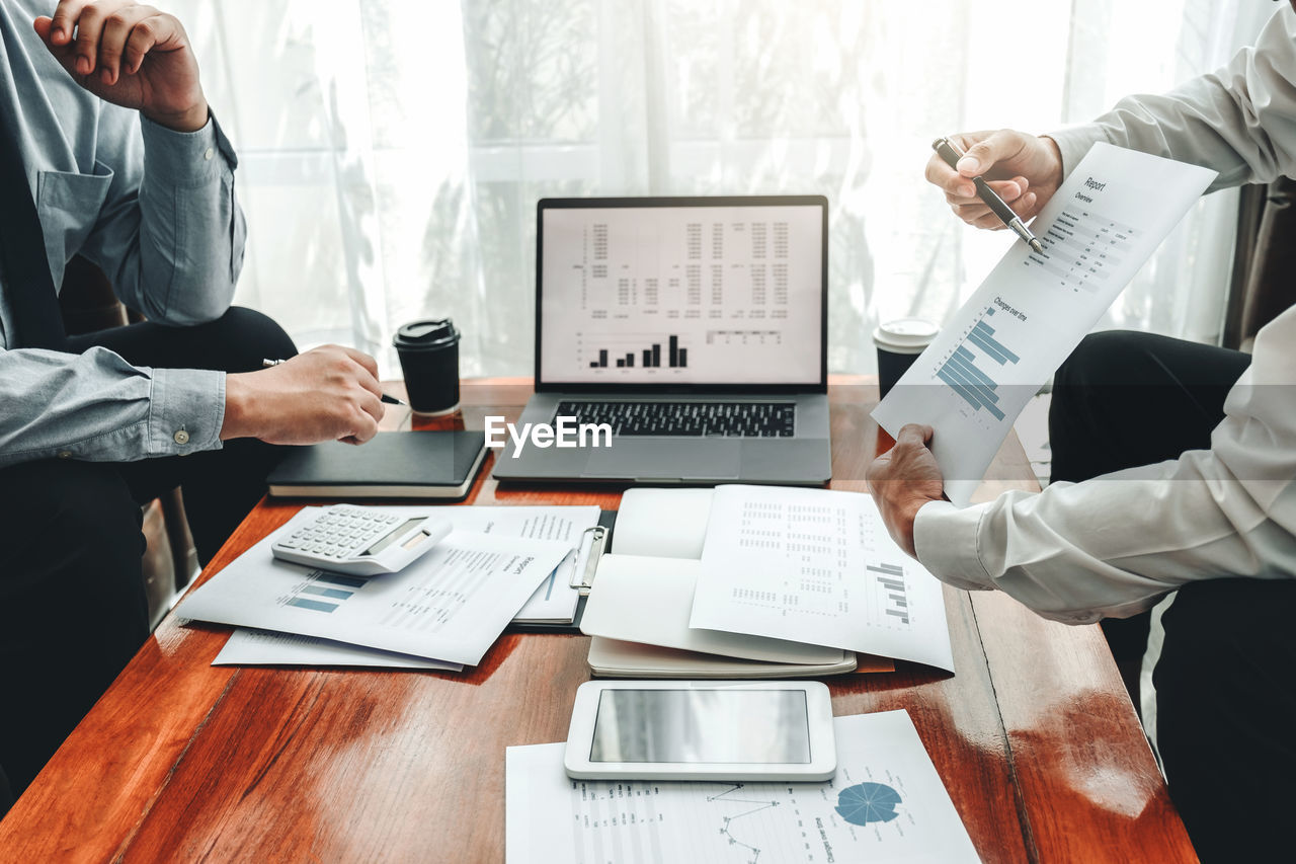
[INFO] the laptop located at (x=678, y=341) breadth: 0.36 metres
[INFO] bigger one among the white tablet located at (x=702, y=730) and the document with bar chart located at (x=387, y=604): The document with bar chart
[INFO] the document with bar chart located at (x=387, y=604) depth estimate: 1.13 metres
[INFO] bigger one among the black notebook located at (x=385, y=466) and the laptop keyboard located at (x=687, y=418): The laptop keyboard
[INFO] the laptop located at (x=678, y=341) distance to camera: 1.54 metres
